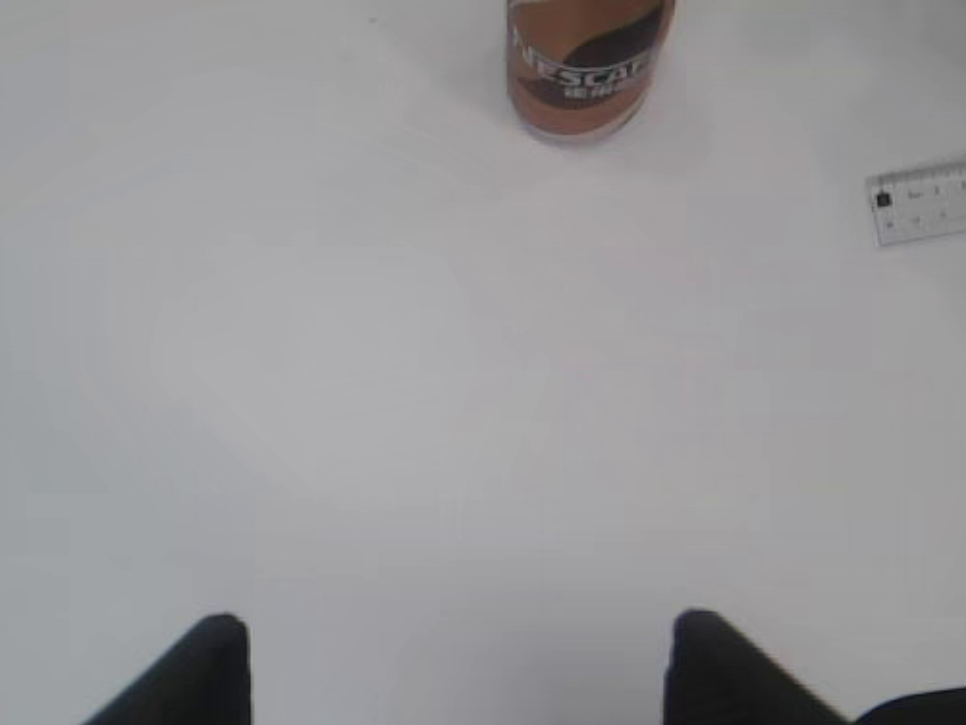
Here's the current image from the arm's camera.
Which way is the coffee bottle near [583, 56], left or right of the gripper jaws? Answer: Right
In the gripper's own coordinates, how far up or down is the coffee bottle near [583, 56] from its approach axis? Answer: Up 0.075 metres
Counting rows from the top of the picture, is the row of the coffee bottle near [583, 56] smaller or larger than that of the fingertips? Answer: Smaller
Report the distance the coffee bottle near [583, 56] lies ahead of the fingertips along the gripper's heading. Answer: About 0.239 metres
